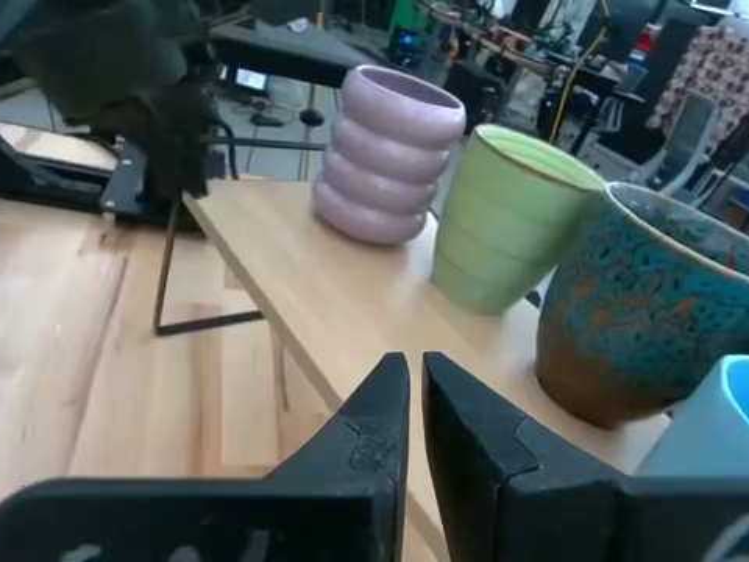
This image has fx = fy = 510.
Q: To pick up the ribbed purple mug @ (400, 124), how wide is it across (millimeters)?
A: 79 millimeters
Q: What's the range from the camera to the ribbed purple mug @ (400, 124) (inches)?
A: 13.0 inches
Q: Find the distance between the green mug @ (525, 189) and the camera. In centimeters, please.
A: 27.5 centimeters
